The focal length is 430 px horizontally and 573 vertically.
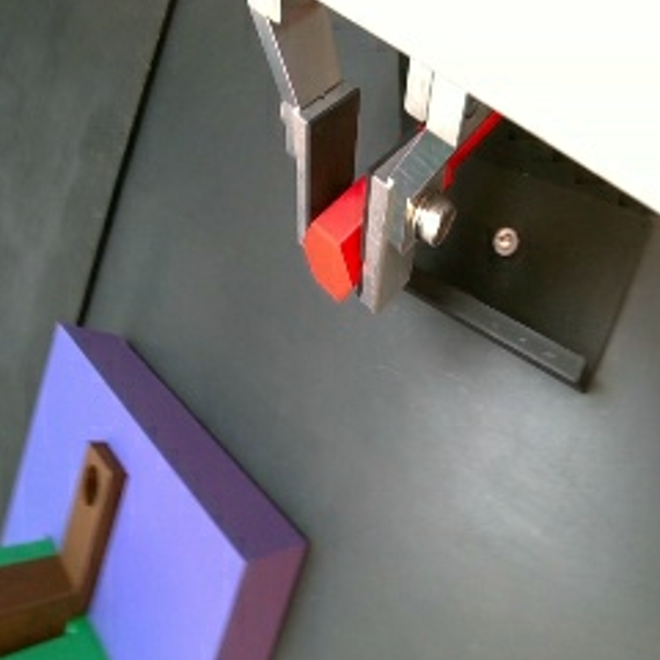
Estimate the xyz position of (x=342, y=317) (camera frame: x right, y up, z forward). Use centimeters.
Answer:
(0.7, 0.5, 24.9)

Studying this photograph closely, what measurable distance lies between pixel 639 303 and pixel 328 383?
14.9 cm

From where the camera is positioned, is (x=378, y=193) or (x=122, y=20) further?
(x=122, y=20)

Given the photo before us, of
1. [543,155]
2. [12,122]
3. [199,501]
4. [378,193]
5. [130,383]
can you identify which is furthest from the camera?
[12,122]

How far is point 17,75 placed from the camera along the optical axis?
0.365 m

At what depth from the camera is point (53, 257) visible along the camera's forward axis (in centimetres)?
39.2

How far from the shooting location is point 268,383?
274 millimetres

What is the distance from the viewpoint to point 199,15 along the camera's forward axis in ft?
1.197

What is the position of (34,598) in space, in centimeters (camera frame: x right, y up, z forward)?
(-16.6, -11.3, 23.5)

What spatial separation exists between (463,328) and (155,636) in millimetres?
201

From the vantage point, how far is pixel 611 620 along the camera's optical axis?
0.164m

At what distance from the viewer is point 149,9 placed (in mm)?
379

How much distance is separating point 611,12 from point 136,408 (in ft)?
0.902

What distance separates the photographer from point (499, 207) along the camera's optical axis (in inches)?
7.89

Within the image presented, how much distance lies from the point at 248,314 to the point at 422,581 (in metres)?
0.164

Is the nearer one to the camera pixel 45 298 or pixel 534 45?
pixel 534 45

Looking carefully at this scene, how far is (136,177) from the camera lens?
0.390 meters

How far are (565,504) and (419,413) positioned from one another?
6.9cm

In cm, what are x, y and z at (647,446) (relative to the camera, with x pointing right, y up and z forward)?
(12.2, -3.4, 16.5)

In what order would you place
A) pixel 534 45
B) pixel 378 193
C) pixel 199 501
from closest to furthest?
pixel 534 45
pixel 378 193
pixel 199 501

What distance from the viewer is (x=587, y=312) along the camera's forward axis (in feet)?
0.575

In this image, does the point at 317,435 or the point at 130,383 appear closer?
the point at 317,435

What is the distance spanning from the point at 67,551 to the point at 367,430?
19.6cm
